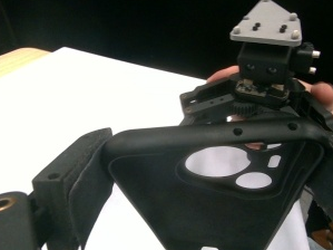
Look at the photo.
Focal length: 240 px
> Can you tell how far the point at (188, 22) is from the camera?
Approximately 88.6 cm
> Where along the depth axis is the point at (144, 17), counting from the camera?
Approximately 96.2 cm
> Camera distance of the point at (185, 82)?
Approximately 51.8 cm
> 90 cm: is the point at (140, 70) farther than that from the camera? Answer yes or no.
No
